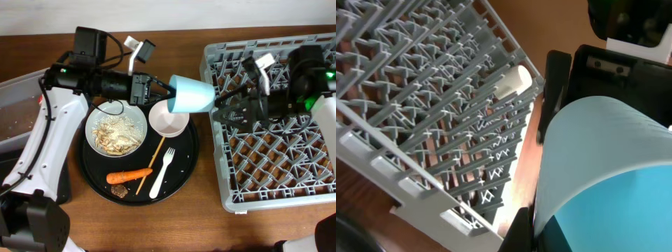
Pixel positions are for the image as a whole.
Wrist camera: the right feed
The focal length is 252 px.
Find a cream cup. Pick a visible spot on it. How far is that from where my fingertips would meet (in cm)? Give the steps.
Where the fingertips would meet: at (535, 220), depth ~ 9.5 cm
Cream cup: at (515, 78), depth ~ 60.0 cm
Ahead = object depth - fingertip depth = 60.0 - 9.5 = 50.5 cm
Right of the fingertips ~ -5.3 cm
Down from the fingertips ~ -16.1 cm
Total distance = sqrt(ahead**2 + right**2 + down**2) = sqrt(50.5**2 + (-5.3)**2 + (-16.1)**2) = 53.3 cm
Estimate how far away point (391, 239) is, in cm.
33.2
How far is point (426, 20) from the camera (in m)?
0.518
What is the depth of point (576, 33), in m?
0.817
